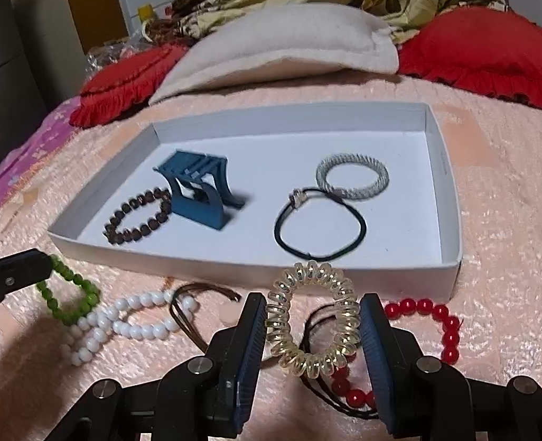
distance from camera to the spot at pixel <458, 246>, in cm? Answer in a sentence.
The spot at pixel <458, 246> appears at a camera distance of 14.9 centimetres.

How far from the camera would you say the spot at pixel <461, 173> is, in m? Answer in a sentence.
From the viewpoint of this photo, the spot at pixel <461, 173> is 0.237 metres away.

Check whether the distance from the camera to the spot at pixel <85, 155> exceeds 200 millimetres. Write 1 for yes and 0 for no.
1

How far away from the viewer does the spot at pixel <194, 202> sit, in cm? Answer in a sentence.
Relative to the camera, the spot at pixel <194, 202> sits at a depth of 25.8 centimetres.

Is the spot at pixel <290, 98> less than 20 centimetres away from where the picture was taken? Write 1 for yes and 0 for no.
0

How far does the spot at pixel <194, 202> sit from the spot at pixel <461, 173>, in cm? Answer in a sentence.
The direct distance between the spot at pixel <461, 173> and the spot at pixel <194, 202> works out to 22.2 centimetres.

